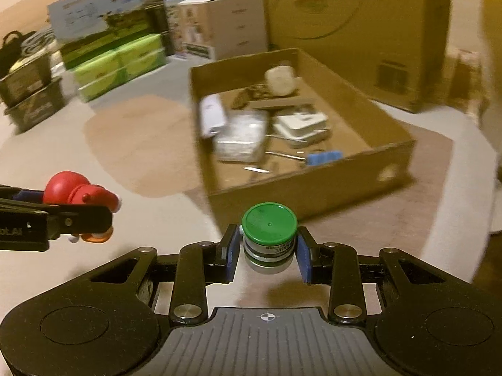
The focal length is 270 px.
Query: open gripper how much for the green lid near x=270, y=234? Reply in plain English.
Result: 27 mm wide.
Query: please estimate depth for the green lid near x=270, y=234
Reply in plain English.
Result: The camera is 123 mm from the green lid near x=270, y=234.
